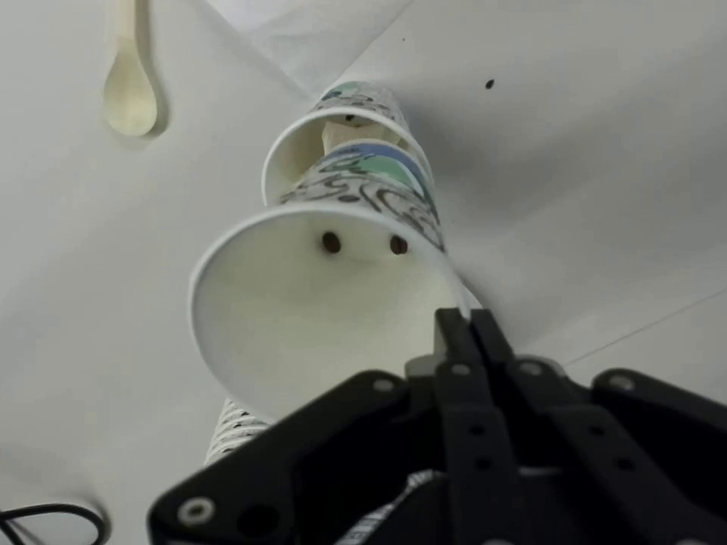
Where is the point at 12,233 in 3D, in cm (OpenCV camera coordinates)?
(-28.2, -3.1, 44.9)

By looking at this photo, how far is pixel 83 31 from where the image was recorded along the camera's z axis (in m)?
0.357

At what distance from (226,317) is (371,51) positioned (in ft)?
0.780

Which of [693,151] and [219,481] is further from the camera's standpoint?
[693,151]

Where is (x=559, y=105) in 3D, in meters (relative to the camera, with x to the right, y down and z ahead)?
(0.130, -0.111, 0.370)

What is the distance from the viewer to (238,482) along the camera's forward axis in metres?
0.091

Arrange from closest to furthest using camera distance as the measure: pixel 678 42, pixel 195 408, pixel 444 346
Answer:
1. pixel 444 346
2. pixel 678 42
3. pixel 195 408

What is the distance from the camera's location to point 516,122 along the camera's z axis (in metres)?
0.378

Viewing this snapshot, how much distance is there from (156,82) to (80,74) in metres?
0.050

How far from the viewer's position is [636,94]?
364 millimetres

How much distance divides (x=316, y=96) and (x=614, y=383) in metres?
0.305

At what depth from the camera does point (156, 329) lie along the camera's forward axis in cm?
50.1

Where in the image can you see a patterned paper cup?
[326,310]

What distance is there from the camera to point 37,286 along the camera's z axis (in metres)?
0.478

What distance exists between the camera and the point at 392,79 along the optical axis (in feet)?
1.199

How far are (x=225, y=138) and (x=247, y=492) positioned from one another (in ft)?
1.118

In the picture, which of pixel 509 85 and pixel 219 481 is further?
pixel 509 85

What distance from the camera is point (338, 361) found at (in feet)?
0.681
